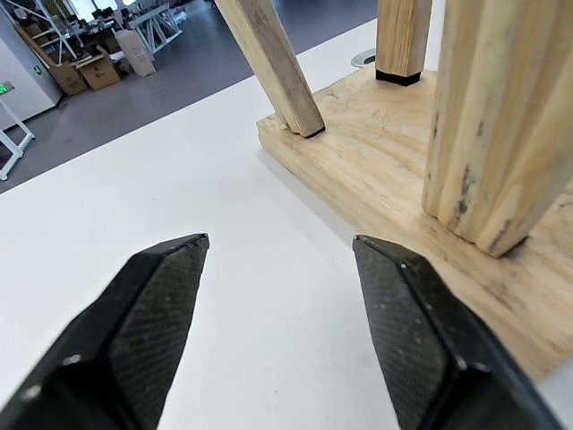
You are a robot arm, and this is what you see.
Need the closer of the surface at (428, 236) and the surface at (240, 210) to the camera.
1: the surface at (240, 210) 2: the surface at (428, 236)
=> 2
the surface at (340, 165) further than 7 centimeters from cam
1: Yes 2: No
=> 1
Depth to the surface at (429, 282), please.
1: 3 centimeters 2: 6 centimeters
=> 2
From the camera, how far is the surface at (55, 171)?
1: 36 centimeters 2: 19 centimeters
=> 1
Tell me the distance from the viewpoint to the surface at (229, 189).
1: 23 centimeters 2: 44 centimeters
=> 1
How far off is the surface at (503, 226) from whoever took this picture?
1: 5 centimeters 2: 10 centimeters
=> 2
